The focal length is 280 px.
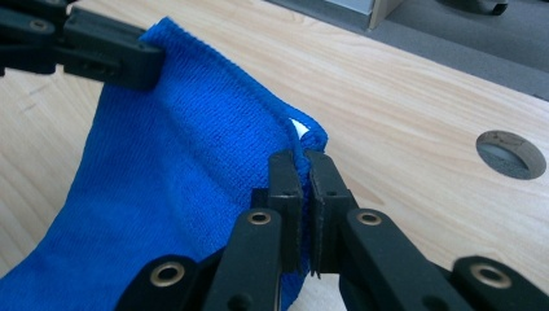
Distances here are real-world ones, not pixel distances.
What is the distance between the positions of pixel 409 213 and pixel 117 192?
0.199 m

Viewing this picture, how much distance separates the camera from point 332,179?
0.081 meters

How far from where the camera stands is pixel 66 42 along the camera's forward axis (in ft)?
0.384

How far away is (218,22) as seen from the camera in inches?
14.08

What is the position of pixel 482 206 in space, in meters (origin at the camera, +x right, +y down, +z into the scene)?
(0.151, 0.036, 0.201)

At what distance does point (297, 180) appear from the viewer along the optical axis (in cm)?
8.0

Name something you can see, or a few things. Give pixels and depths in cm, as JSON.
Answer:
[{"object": "small white tag", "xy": [299, 128], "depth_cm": 10.1}]

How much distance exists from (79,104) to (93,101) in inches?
0.53

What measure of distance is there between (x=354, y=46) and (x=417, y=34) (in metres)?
1.252

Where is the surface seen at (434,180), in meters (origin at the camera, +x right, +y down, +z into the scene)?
(0.124, 0.019, 0.214)

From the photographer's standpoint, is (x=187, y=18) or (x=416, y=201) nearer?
(x=416, y=201)

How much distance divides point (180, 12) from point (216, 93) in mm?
303

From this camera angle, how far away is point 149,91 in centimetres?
14.7

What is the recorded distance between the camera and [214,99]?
14.1 centimetres

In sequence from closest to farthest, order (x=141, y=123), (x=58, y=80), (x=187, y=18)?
(x=141, y=123) < (x=58, y=80) < (x=187, y=18)

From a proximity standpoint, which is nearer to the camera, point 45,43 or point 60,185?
point 45,43

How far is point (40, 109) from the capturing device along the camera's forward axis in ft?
0.900

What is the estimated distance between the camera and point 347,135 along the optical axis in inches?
9.58
